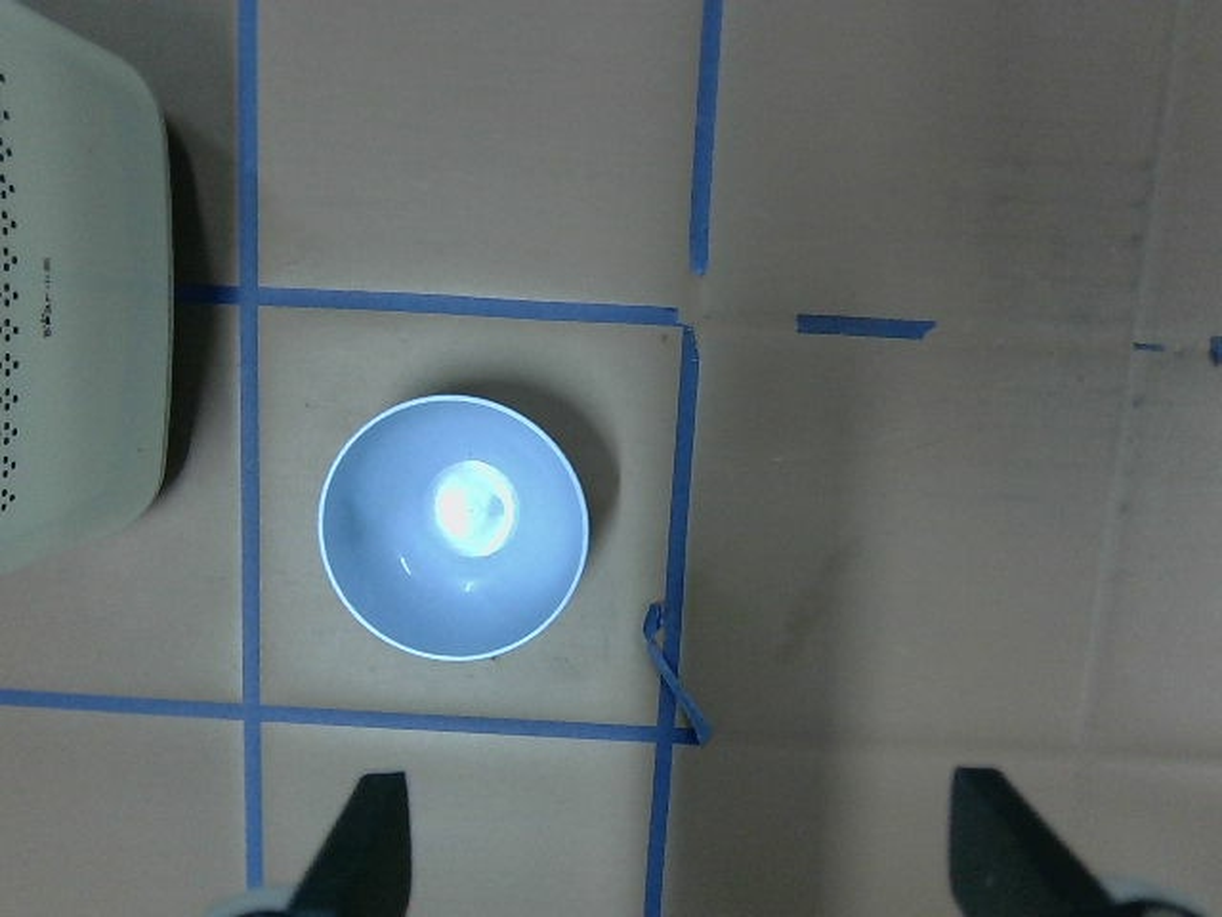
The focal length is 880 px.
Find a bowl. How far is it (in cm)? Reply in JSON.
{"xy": [451, 507], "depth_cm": 48.8}
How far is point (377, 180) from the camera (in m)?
0.465
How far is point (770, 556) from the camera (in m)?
0.494
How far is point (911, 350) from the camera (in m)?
0.475
